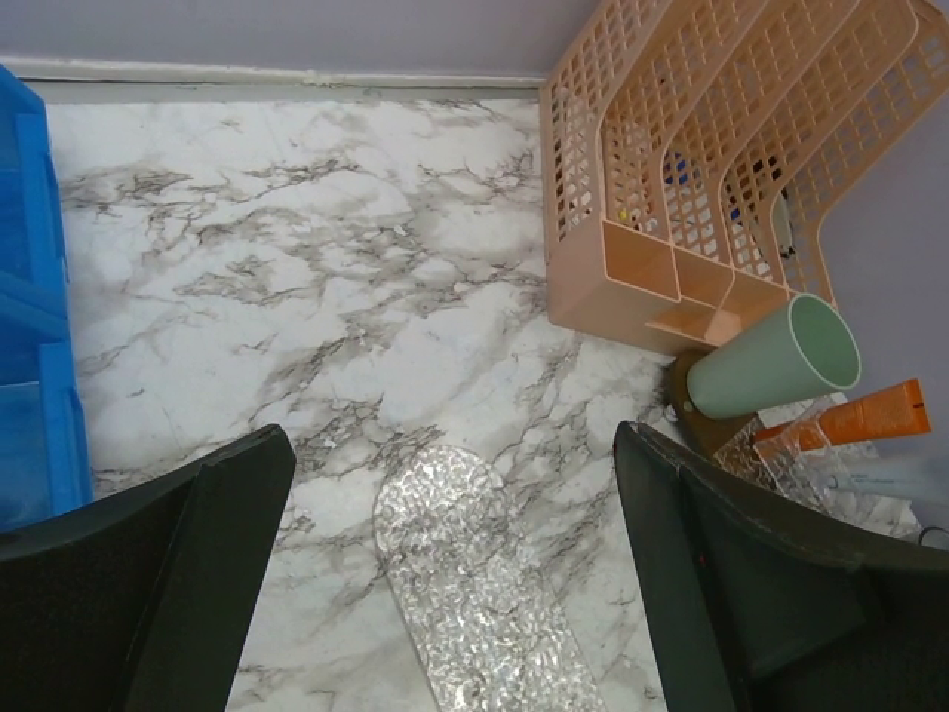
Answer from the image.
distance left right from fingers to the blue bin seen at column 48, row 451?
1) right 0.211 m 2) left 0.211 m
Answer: 2
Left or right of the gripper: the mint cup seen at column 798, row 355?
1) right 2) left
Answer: 1
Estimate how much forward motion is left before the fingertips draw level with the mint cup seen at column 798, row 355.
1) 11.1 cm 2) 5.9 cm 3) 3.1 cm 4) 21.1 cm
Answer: 4
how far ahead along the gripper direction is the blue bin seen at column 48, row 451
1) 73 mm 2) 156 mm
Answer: 1
